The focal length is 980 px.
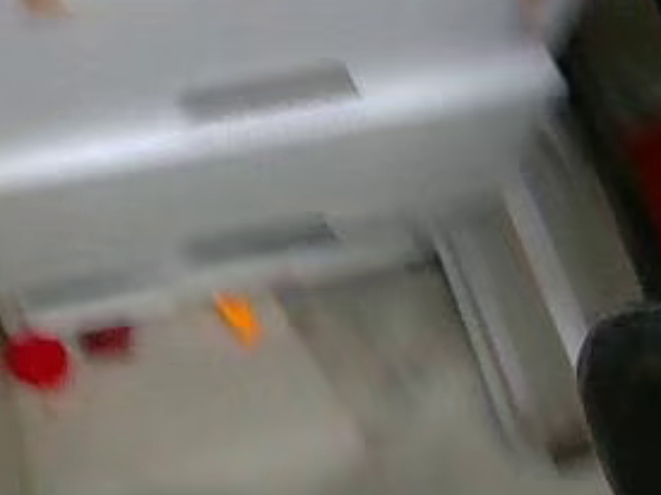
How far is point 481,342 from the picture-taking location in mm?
892

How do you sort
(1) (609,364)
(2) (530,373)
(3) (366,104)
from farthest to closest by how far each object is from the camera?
1. (2) (530,373)
2. (3) (366,104)
3. (1) (609,364)

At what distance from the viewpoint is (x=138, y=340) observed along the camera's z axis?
2.861ft

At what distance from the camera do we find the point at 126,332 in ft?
2.85

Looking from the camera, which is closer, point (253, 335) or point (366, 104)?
point (366, 104)

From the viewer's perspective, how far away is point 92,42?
1.755ft

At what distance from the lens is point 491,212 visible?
0.84 m

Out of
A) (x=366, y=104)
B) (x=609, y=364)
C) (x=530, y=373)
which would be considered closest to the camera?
(x=609, y=364)

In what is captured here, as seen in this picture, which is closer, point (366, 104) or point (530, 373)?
point (366, 104)

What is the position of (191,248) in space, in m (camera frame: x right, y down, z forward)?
(-0.110, 0.001, 0.746)

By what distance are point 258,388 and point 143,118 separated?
13.52 inches

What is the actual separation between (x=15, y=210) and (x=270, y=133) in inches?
6.85

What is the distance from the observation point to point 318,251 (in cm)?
81.7

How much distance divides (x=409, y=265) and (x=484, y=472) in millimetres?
208

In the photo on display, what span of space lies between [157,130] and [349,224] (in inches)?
8.87

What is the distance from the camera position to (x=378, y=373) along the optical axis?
0.89 m

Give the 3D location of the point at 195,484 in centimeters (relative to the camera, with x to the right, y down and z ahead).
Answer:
(-11.8, 20.6, 82.5)

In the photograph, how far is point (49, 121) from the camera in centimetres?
57.4

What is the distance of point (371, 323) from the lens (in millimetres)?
916

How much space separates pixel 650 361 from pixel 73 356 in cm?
81.3

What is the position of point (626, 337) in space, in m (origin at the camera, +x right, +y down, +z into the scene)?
(0.028, 0.009, 0.097)

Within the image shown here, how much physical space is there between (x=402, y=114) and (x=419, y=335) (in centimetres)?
30.4
